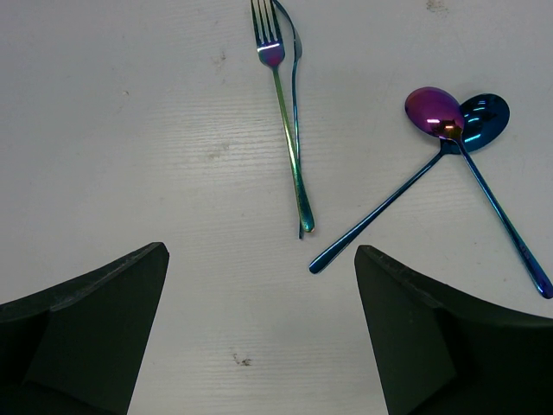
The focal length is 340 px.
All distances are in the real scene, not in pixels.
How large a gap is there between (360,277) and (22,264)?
326mm

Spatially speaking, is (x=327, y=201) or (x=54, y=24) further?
(x=54, y=24)

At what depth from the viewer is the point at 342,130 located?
0.30 m

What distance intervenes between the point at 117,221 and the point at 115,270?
22.2 centimetres

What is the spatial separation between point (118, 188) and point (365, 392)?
28.6 cm

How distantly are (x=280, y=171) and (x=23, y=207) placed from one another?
0.25 metres

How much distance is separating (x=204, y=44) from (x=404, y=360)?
12.12 inches

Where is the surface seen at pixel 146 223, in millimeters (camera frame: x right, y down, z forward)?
(-116, 10, 308)

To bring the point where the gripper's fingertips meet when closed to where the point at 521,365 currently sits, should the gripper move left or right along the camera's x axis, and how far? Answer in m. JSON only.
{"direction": "right", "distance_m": 0.045}

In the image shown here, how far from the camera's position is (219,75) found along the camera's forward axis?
1.008 ft

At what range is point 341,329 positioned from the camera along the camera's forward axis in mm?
293

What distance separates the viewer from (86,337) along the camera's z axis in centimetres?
8.7

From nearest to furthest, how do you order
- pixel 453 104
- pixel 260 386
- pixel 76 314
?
pixel 76 314, pixel 453 104, pixel 260 386

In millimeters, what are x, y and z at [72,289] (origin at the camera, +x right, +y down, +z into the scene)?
(-55, 21, 92)

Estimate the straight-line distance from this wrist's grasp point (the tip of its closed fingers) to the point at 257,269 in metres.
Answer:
0.15

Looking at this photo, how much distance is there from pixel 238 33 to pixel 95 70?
0.458ft

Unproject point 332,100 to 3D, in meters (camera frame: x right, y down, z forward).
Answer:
(0.052, -0.099, 0.299)

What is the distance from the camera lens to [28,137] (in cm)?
32.0

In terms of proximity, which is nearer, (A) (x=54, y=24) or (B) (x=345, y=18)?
(B) (x=345, y=18)

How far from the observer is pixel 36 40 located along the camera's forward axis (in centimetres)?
32.2

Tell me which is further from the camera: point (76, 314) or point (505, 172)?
point (505, 172)

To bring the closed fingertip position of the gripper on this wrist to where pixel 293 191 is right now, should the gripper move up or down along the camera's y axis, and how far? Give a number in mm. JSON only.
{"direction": "up", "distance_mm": 36}

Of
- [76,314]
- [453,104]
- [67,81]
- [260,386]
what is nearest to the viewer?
[76,314]

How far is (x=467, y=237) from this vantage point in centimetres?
28.6

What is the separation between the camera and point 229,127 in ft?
1.00

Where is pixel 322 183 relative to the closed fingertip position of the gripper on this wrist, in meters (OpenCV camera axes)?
(0.049, -0.042, 0.148)

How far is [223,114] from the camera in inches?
12.03
